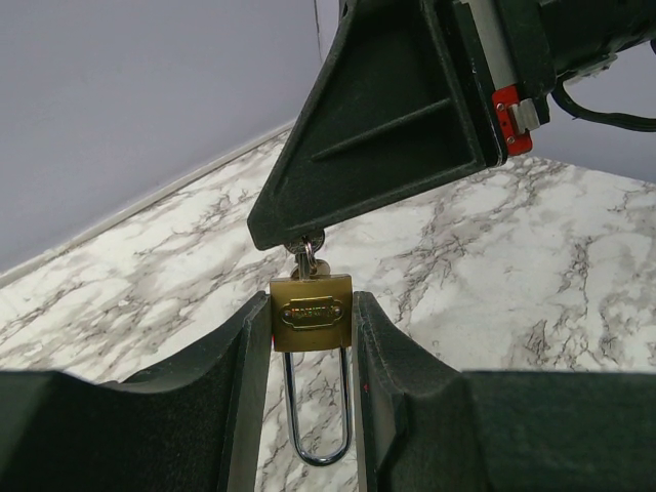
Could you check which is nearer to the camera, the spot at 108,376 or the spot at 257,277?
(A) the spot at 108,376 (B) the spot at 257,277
A
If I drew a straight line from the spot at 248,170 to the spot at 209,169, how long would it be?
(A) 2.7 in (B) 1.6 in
A
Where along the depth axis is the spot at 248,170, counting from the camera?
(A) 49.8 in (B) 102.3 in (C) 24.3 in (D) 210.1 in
C
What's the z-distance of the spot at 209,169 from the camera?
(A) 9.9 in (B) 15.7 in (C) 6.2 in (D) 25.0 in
D
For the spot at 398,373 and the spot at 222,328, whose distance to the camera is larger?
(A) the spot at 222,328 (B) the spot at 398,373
A
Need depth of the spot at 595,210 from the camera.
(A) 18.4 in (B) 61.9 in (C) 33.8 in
A
